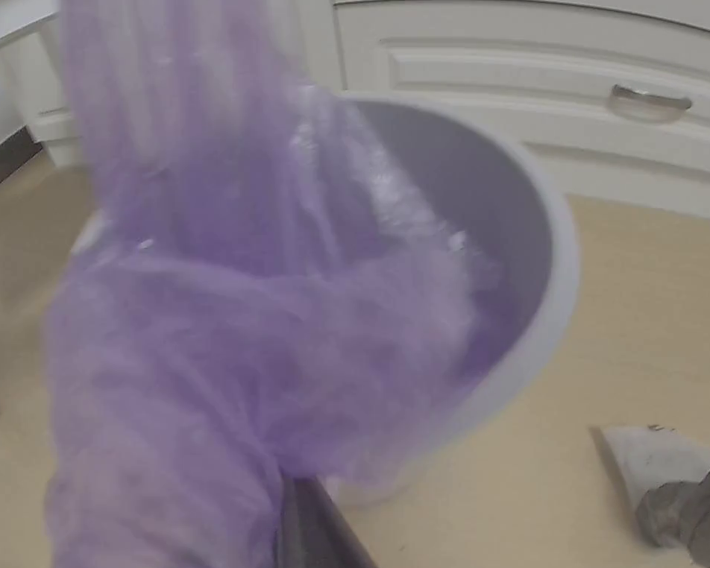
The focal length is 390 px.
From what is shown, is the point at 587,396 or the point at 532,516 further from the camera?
the point at 587,396

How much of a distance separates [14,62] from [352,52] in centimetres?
73.1

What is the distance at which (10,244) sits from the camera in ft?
1.866

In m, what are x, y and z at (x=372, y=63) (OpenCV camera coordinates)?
(0.033, -0.285, 0.470)

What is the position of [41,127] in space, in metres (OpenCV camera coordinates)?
(-0.712, -0.370, 0.664)

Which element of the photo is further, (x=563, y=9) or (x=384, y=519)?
(x=563, y=9)

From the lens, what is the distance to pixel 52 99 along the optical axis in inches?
23.84

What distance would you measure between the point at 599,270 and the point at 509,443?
0.847 ft

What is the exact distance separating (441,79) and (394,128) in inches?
12.64

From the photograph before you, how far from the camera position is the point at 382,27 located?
0.431 meters

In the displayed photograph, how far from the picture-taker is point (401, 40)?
1.444ft

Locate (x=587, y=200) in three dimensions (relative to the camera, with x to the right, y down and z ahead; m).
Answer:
(0.346, -0.116, 0.543)

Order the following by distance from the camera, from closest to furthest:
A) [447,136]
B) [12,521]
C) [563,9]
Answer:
[447,136], [12,521], [563,9]

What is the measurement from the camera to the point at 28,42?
0.500 meters

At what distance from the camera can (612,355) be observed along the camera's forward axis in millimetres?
377

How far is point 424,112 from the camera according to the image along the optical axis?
198 millimetres

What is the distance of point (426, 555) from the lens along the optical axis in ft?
0.884

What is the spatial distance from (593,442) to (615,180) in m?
0.375

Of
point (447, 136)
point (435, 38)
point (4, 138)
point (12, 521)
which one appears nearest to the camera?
point (447, 136)

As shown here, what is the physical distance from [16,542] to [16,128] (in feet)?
3.647

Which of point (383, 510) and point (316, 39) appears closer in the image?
point (383, 510)

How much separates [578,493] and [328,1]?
0.576 m

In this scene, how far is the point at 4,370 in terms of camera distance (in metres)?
0.377
